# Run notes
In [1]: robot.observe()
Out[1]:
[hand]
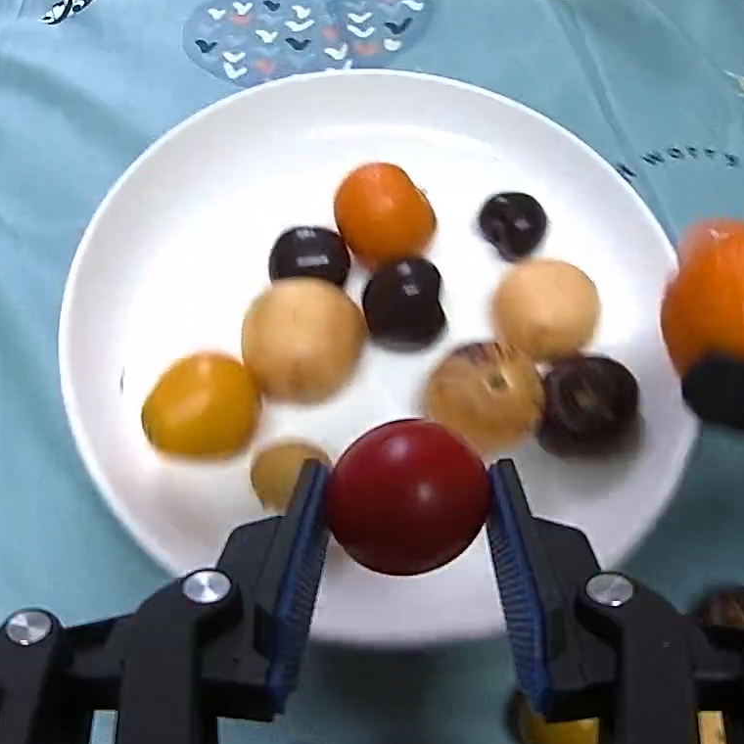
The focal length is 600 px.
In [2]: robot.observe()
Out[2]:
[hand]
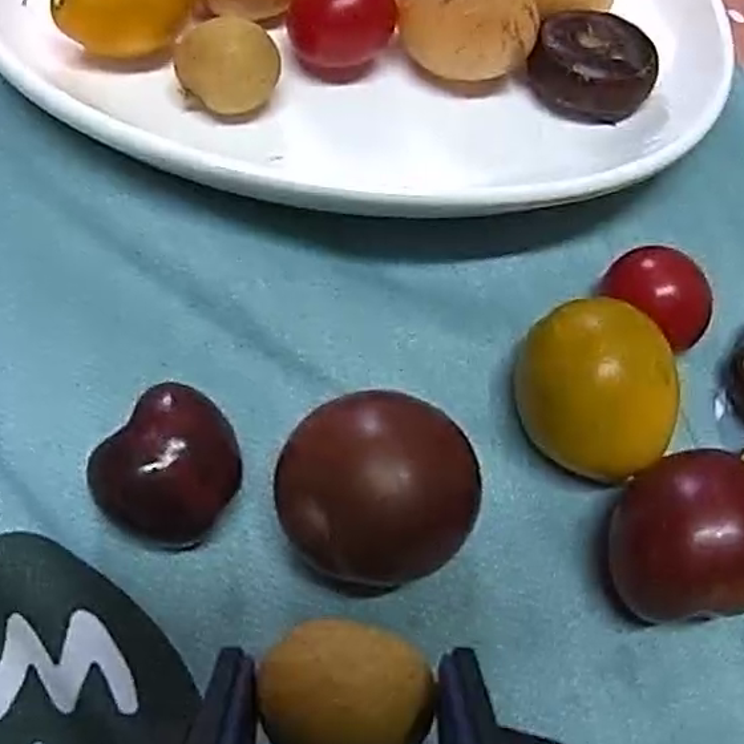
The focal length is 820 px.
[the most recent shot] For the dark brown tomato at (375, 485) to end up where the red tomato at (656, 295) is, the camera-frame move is 0.07 m to the right, 0.05 m up and 0.04 m forward.
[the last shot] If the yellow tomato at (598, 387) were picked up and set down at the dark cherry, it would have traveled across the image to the left.
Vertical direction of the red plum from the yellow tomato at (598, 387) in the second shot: down
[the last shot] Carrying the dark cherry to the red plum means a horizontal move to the right in the frame.
